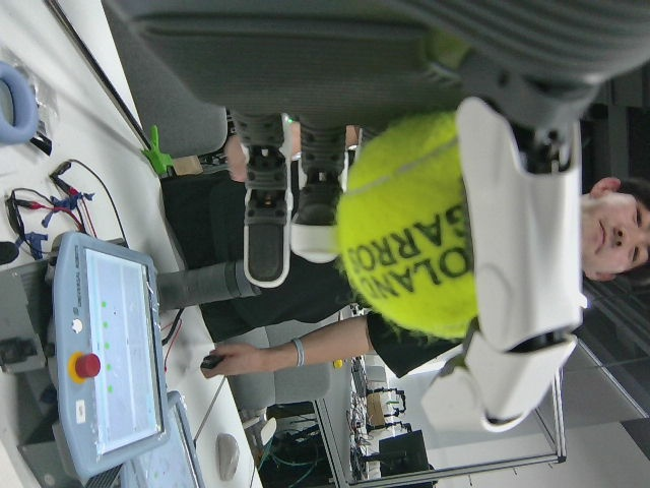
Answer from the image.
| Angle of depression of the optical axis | 5 degrees |
